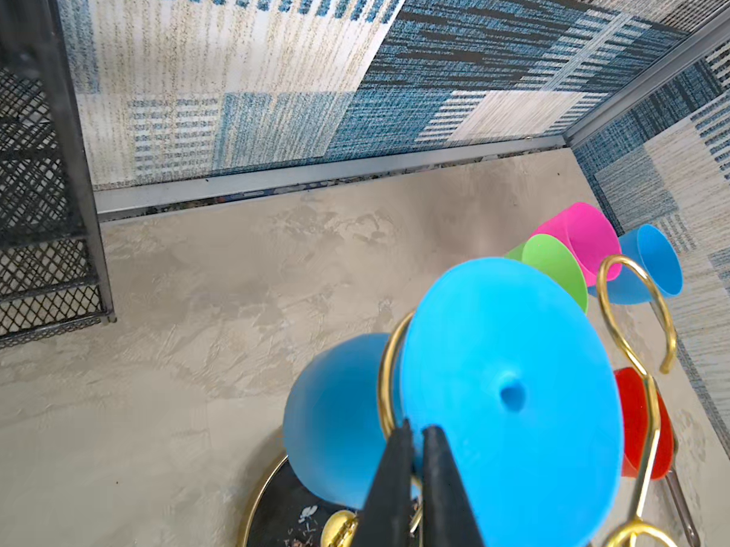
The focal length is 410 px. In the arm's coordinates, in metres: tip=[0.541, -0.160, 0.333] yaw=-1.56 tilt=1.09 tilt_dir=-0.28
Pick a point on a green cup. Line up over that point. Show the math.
Green cup: pixel (544, 253)
Where the gripper would land: (226, 477)
Offset right in the picture ≈ 0.235 m
Offset up in the picture ≈ 0.175 m
Picture right, in the arm's axes = (cos(yaw), sin(yaw)) = (cos(-1.56), sin(-1.56)) = (0.011, -1.000)
Picture up, in the arm's axes = (-sin(yaw), cos(yaw)) = (1.000, 0.011)
Move = offset right · picture right + offset up · picture up = 0.235 · (0.011, -1.000) + 0.175 · (1.000, 0.011) = (0.178, -0.233) m
Target = tip + move = (0.541, -0.160) + (0.178, -0.233) = (0.719, -0.393) m
Distance to move = √(0.178² + (-0.233)²) = 0.293 m
Lined up before the move (within 0.02 m)? 0.293 ≥ 0.02, so no
